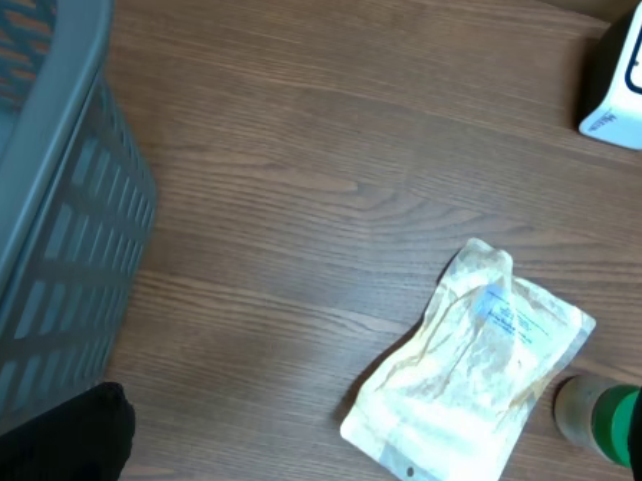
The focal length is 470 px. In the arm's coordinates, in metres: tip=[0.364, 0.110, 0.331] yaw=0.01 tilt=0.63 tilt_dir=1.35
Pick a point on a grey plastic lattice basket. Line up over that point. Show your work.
Grey plastic lattice basket: pixel (28, 191)
Going straight down, the gripper lands at: (296, 339)
Offset right in the picture ≈ -0.103 m
Offset up in the picture ≈ 0.061 m
Picture right, in the arm's axes = (cos(yaw), sin(yaw)) = (cos(0.01), sin(0.01)) = (1.000, 0.010)
Picture up, in the arm's axes = (-sin(yaw), cos(yaw)) = (-0.010, 1.000)
Move = offset right × picture right + offset up × picture up = -0.103 × (1.000, 0.010) + 0.061 × (-0.010, 1.000) = (-0.104, 0.060) m
Target = tip + move = (0.364, 0.110) + (-0.104, 0.060) = (0.260, 0.170) m
Distance to move = √((-0.104)² + 0.060²) = 0.120 m
Lined up to begin with (within 0.02 m)? 0.120 ≥ 0.02, so no
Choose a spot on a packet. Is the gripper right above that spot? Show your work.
Packet: pixel (445, 402)
Going straight down, the gripper lands at: (296, 339)
Offset right in the picture ≈ 0.132 m
Offset up in the picture ≈ -0.053 m
Picture right, in the arm's axes = (cos(yaw), sin(yaw)) = (cos(0.01), sin(0.01)) = (1.000, 0.010)
Picture up, in the arm's axes = (-sin(yaw), cos(yaw)) = (-0.010, 1.000)
Move = offset right × picture right + offset up × picture up = 0.132 × (1.000, 0.010) + (-0.053) × (-0.010, 1.000) = (0.133, -0.052) m
Target = tip + move = (0.364, 0.110) + (0.133, -0.052) = (0.497, 0.058) m
Distance to move = √(0.133² + (-0.052)²) = 0.143 m
Lined up (within 0.02 m)? 0.143 ≥ 0.02, so no
